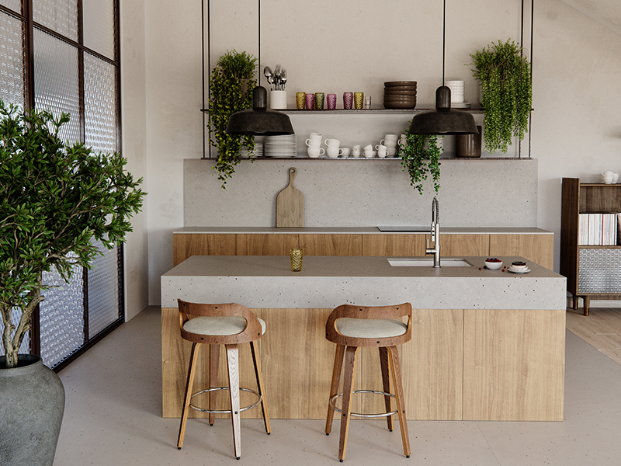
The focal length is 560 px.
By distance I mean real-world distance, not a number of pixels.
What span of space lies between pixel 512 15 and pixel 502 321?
3884 millimetres

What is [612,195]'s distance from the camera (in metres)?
6.00

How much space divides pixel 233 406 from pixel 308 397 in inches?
24.7

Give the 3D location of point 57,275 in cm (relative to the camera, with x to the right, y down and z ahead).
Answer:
(-181, 30, 399)

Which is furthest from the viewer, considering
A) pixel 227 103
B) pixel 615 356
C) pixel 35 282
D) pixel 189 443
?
pixel 227 103

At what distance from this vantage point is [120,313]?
5.49m

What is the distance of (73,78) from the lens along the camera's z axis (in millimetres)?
4363

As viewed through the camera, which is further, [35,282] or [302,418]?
[302,418]

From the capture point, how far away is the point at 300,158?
5578mm

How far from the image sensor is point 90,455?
290cm

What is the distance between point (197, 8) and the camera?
5879 mm

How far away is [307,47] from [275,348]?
3668mm

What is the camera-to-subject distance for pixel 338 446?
2.98 meters

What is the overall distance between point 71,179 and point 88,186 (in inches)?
3.9

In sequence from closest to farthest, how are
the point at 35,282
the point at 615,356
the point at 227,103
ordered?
the point at 35,282, the point at 615,356, the point at 227,103

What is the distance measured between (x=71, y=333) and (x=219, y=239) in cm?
168

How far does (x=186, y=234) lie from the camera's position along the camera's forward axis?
552cm

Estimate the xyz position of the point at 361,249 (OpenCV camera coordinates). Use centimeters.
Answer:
(50, 16, 549)

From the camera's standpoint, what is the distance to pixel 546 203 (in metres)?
6.02

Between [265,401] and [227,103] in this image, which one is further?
[227,103]

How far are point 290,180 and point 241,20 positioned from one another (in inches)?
68.8

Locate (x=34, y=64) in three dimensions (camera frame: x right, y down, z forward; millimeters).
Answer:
(-1846, -1124, 3746)

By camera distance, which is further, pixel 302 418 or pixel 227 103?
pixel 227 103
